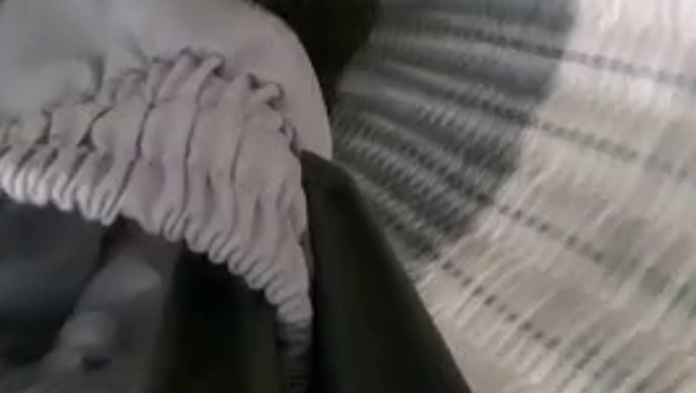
Does the surface at x=464, y=43 appear deeper in the image than the surface at x=545, y=242? Reply YES or NO. YES.
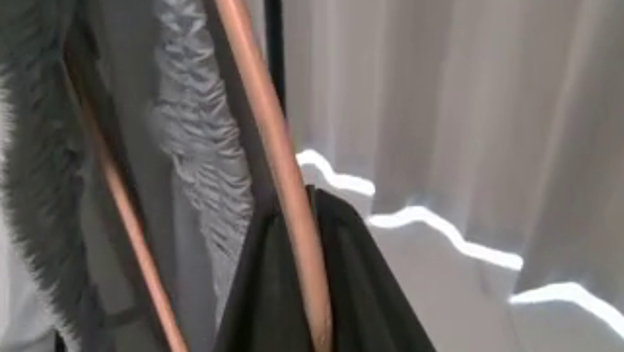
Does the surface at x=494, y=117 appear deeper in the image than the surface at x=405, y=242? Reply YES or NO. NO.
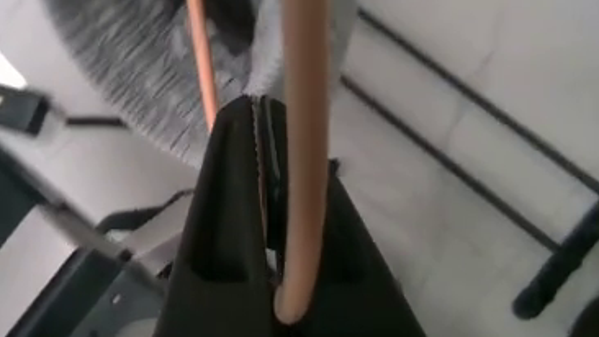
Does the surface at x=110, y=311 appear deeper in the image than the surface at x=535, y=326? Reply YES or NO. NO.
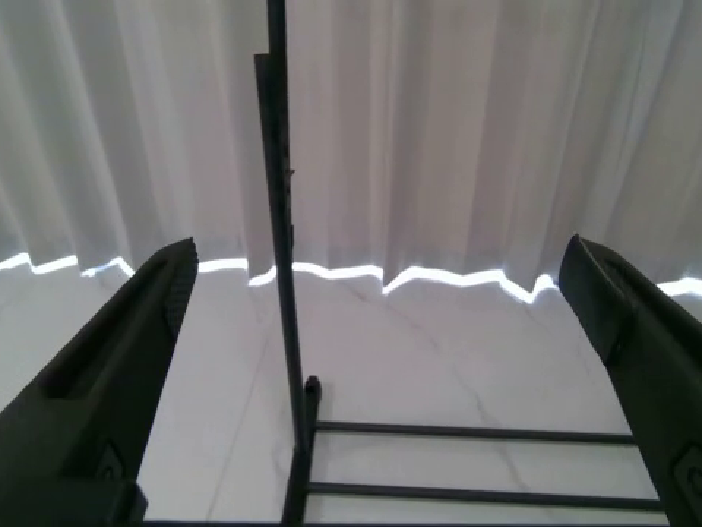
Does the surface at x=13, y=232 appear deeper in the image than the surface at x=205, y=423? Reply YES or NO. YES.
